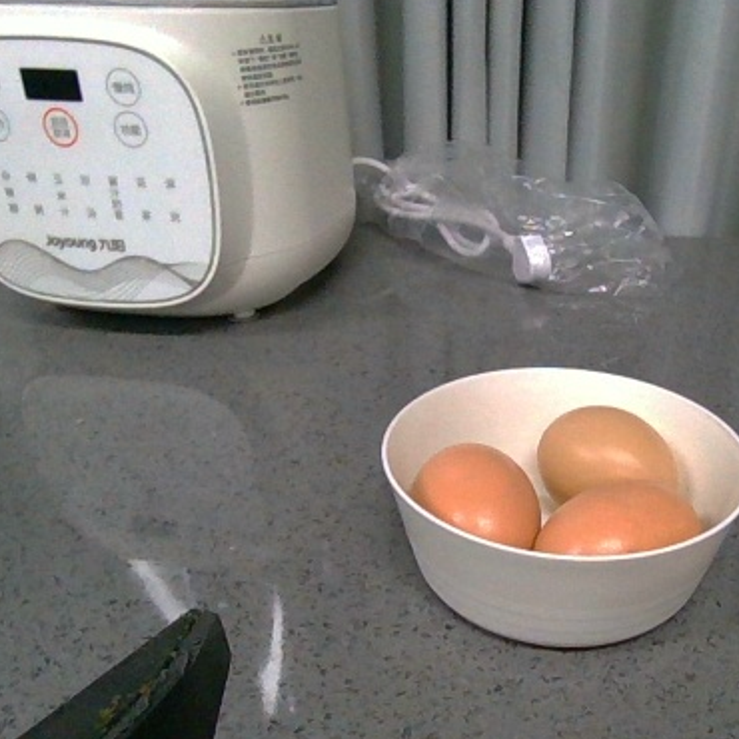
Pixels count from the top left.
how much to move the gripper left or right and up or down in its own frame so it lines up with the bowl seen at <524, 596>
right: 0.7 centimetres, then down: 7.8 centimetres

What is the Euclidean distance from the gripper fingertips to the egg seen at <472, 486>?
15.0 centimetres

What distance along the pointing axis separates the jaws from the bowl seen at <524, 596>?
10.1 centimetres

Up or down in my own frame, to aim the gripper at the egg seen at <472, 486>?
down

